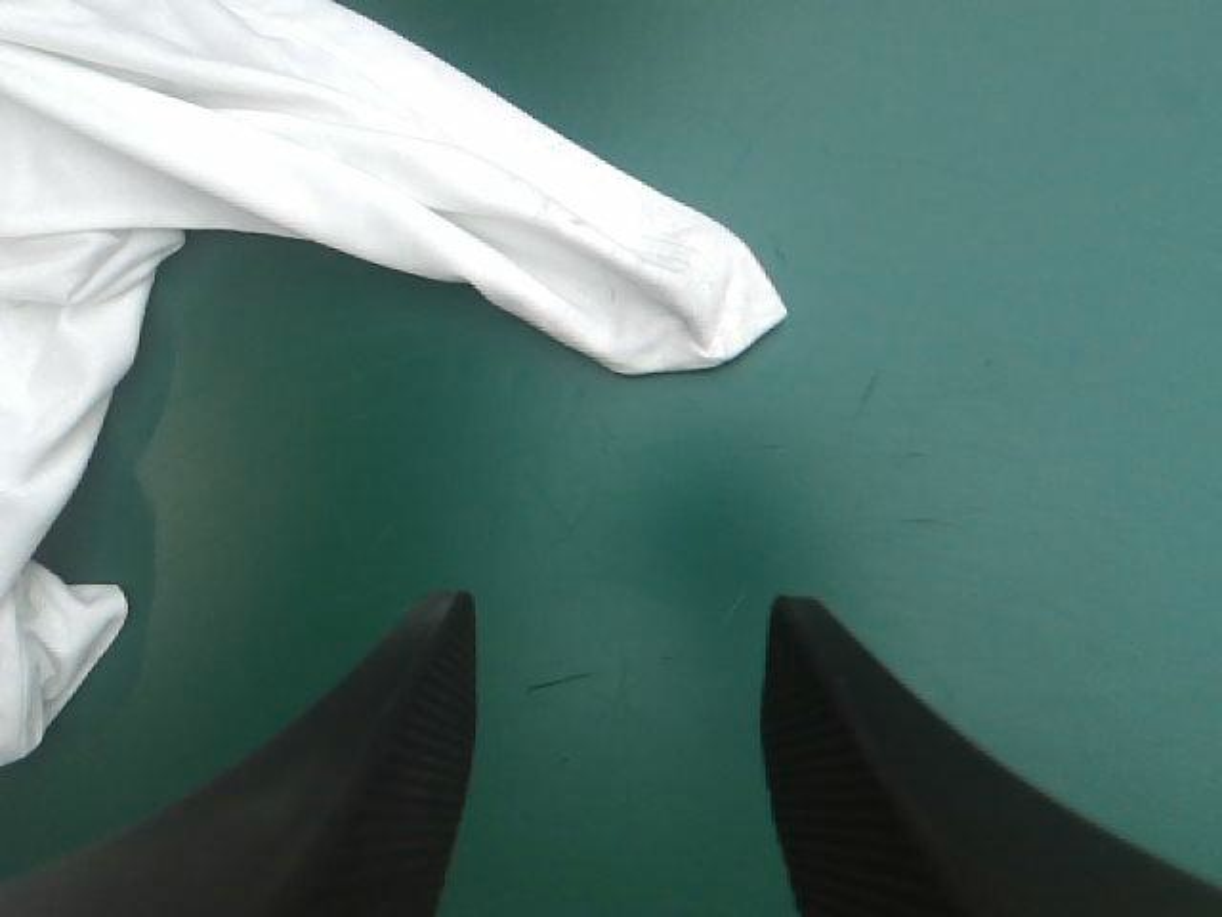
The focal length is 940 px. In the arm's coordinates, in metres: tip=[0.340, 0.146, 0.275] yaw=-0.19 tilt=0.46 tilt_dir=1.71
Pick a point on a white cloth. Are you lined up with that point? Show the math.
White cloth: pixel (159, 119)
Going straight down, the gripper lands at: (699, 554)
Error right in the picture ≈ -0.194 m
Error up in the picture ≈ 0.148 m
Picture right, in the arm's axes = (cos(yaw), sin(yaw)) = (cos(-0.19), sin(-0.19)) = (0.982, -0.189)
Picture up, in the arm's axes = (-sin(yaw), cos(yaw)) = (0.189, 0.982)
Move = error right × picture right + error up × picture up = -0.194 × (0.982, -0.189) + 0.148 × (0.189, 0.982) = (-0.163, 0.182) m
Goal = tip + move = (0.340, 0.146) + (-0.163, 0.182) = (0.177, 0.328) m
Distance to move = √((-0.163)² + 0.182²) = 0.244 m
Lined up (within 0.02 m)? 0.244 ≥ 0.02, so no
